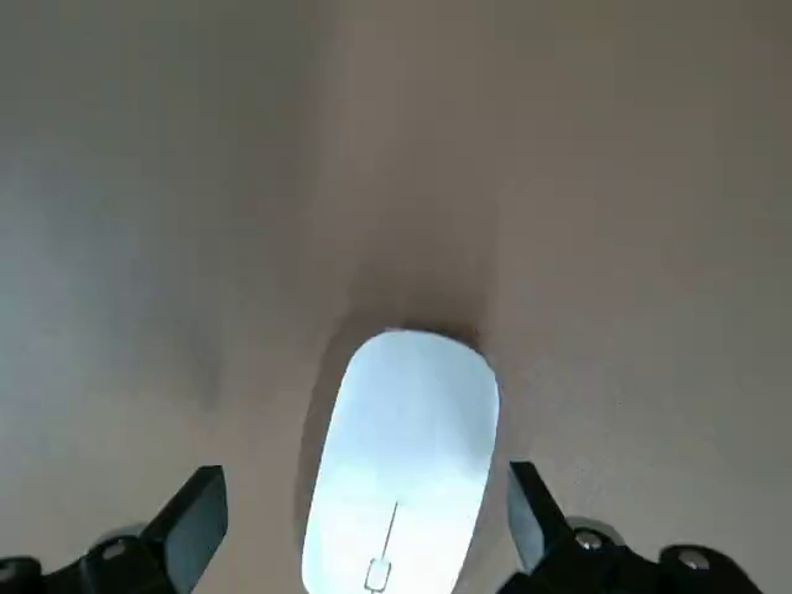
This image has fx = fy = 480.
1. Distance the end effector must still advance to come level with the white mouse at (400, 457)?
Around 0.005 m.
